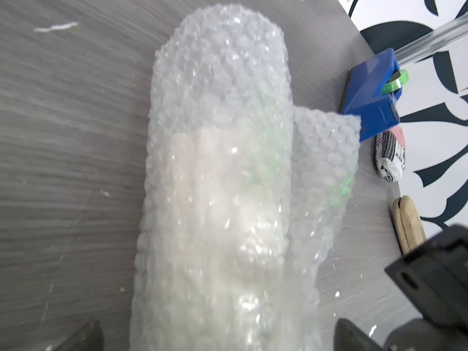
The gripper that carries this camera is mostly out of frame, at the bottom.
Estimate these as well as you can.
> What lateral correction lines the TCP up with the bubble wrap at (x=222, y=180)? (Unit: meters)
right by 0.005
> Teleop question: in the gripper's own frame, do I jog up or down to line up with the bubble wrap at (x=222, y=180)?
up
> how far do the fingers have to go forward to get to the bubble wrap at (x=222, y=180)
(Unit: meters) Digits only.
0.027
